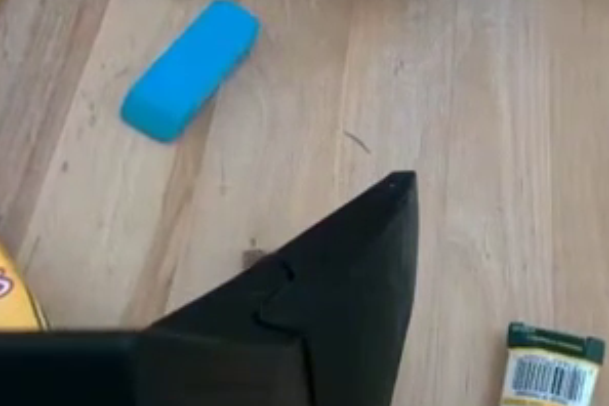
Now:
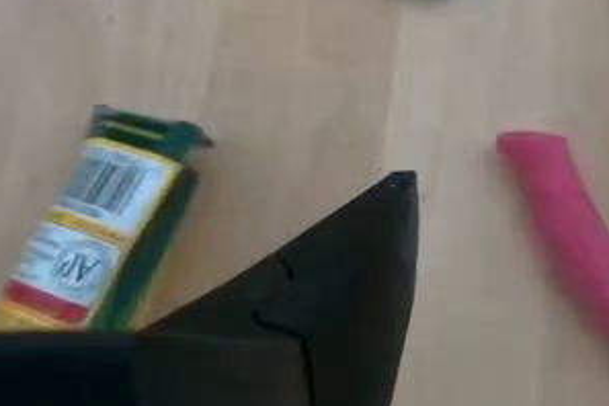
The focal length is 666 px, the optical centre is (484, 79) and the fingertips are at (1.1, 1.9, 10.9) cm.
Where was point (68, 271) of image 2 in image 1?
out of view
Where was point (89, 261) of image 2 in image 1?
out of view
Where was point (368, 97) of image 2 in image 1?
out of view
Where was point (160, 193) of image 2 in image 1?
[592, 386]
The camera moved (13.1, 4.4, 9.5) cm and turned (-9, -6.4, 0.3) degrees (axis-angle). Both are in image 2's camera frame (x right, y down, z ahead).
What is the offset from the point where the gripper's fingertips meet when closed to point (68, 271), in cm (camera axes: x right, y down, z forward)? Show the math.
In image 1: out of view, so can't triangulate
Depth ≈ 12.9 cm
Right of the camera ≈ -8.2 cm
Down from the camera ≈ 3.8 cm
Offset = (right, down, depth) - fingertips = (-8.2, 3.8, 12.9) - (1.1, 1.9, 10.9) = (-9.3, 1.9, 2.0) cm
Would the fingertips close on that exact spot? no
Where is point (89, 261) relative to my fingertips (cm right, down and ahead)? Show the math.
In image 1: out of view, so can't triangulate
Depth ≈ 13.0 cm
Right of the camera = (x - centre x) × depth / focal length = (89 - 484) × 13.0 / 666 = -7.7 cm
Down from the camera = (y - centre y) × depth / focal length = (261 - 79) × 13.0 / 666 = 3.6 cm
Offset = (right, down, depth) - fingertips = (-7.7, 3.6, 13.0) - (1.1, 1.9, 10.9) = (-8.8, 1.7, 2.1) cm
Would the fingertips close on that exact spot? no
